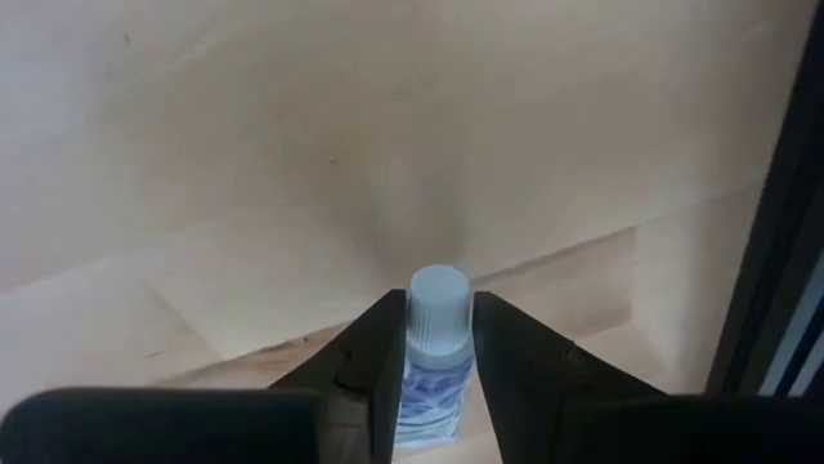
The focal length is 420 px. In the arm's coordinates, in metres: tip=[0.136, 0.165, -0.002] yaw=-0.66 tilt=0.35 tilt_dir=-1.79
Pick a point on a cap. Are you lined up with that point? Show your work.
Cap: pixel (439, 311)
Where the gripper would land: (449, 306)
Error right in the image ≈ -0.003 m
Error up in the image ≈ 0.000 m
Image right, in the arm's axes = (cos(yaw), sin(yaw)) = (cos(-0.66), sin(-0.66)) = (0.790, -0.613)
Image up, in the arm's axes = (-sin(yaw), cos(yaw)) = (0.613, 0.790)
Move = error right · image right + error up · image up = -0.003 · (0.790, -0.613) + 0.000 · (0.613, 0.790) = (-0.002, 0.002) m
Target = tip + move = (0.136, 0.165) + (-0.002, 0.002) = (0.134, 0.167) m
Length of the move = √((-0.002)² + 0.002²) = 0.003 m
Lined up (within 0.02 m)? 0.003 < 0.02, so yes
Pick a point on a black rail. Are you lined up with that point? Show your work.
Black rail: pixel (773, 258)
Where the gripper would land: (449, 306)
Error right in the image ≈ 0.114 m
Error up in the image ≈ -0.008 m (measured in the arm's xy plane; from this camera angle, the point appears above the landing spot)
Image right, in the arm's axes = (cos(yaw), sin(yaw)) = (cos(-0.66), sin(-0.66)) = (0.790, -0.613)
Image up, in the arm's axes = (-sin(yaw), cos(yaw)) = (0.613, 0.790)
Move = error right · image right + error up · image up = 0.114 · (0.790, -0.613) + (-0.008) · (0.613, 0.790) = (0.085, -0.076) m
Target = tip + move = (0.136, 0.165) + (0.085, -0.076) = (0.221, 0.089) m
Length of the move = √(0.085² + (-0.076)²) = 0.114 m
Lined up (within 0.02 m)? 0.114 ≥ 0.02, so no
